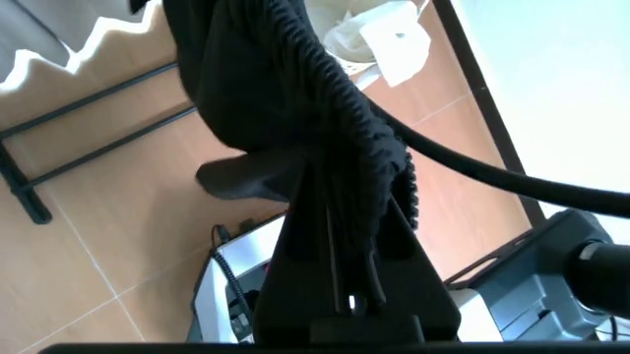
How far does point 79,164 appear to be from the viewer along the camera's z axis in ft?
3.382

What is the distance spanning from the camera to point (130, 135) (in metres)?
1.076

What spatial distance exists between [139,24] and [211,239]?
79.0cm

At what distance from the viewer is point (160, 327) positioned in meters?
1.075

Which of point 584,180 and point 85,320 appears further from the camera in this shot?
point 584,180

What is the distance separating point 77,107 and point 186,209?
0.477 meters

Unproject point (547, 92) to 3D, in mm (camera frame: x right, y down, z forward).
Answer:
(925, -328, 1230)

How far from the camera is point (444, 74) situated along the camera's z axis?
57.63 inches

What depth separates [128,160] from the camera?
1.078 metres

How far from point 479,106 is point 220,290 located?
138.5cm

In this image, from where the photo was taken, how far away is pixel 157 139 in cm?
110.6

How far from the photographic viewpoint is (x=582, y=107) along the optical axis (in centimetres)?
115.0

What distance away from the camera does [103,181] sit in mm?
1055

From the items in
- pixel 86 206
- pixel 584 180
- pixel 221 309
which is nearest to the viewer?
pixel 221 309

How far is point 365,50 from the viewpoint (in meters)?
1.020

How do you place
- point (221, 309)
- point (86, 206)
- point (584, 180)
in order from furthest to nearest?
point (584, 180)
point (86, 206)
point (221, 309)

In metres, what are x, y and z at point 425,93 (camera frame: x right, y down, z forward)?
(0.515, -0.372, 1.428)

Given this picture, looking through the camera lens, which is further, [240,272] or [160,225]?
[160,225]

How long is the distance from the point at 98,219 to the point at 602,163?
1.806 meters

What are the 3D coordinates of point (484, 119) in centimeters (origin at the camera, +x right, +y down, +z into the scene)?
(83.0, -27.4, 151.4)

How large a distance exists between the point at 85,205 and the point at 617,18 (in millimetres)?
1762

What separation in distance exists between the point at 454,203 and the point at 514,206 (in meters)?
0.350
